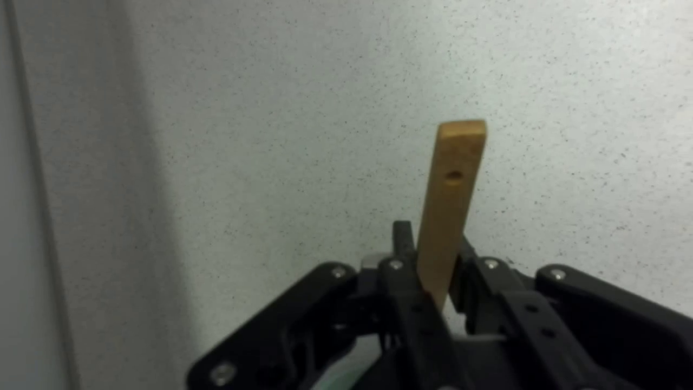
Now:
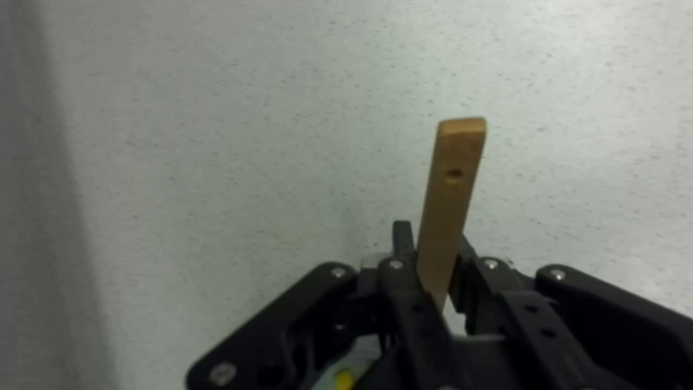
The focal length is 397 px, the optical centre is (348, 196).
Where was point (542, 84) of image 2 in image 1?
[619, 184]
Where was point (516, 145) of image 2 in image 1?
[595, 243]
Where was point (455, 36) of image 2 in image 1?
[525, 138]
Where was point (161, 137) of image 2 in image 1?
[255, 228]
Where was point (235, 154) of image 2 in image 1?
[319, 244]
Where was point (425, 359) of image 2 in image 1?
on the gripper
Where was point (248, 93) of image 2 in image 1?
[330, 190]
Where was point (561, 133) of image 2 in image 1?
[643, 232]
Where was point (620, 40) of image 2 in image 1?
out of view
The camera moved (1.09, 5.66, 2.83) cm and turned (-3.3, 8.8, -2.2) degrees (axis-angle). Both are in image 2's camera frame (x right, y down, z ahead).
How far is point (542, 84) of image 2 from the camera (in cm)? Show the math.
Same point in image 1: (619, 184)
Lens distortion: small
Without the rotation = (619, 184) rotated by (3.3, -8.8, 2.2) degrees = (539, 171)
Shift in y = 171 - 84 = 87 px
Pixels from centre = 171 - 196 = -25 px
Depth = (focal length × move down - pixels from centre × move ahead) / shift = (397 × 5.66 - (-25) × 2.83) / 87 = (2247.02 - (-70.75)) / 87 = 2317.77 / 87 = 26.6 cm
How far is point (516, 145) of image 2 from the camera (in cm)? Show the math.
Same point in image 1: (595, 243)
Lens distortion: small
Without the rotation = (595, 243) rotated by (3.3, -8.8, 2.2) degrees = (515, 225)
Shift in y = 225 - 145 = 80 px
Pixels from centre = 225 - 196 = 29 px
Depth = (focal length × move down - pixels from centre × move ahead) / shift = (397 × 5.66 - 29 × 2.83) / 80 = (2247.02 - 82.07) / 80 = 2164.95 / 80 = 27.1 cm
